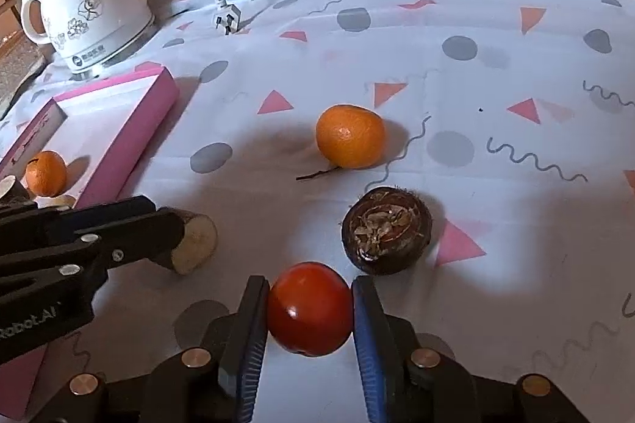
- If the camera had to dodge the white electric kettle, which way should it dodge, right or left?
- Right.
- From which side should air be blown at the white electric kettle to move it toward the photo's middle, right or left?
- Left.
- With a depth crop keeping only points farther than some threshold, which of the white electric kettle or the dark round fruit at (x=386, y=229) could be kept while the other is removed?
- The white electric kettle.
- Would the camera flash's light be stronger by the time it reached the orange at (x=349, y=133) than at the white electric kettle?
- Yes.
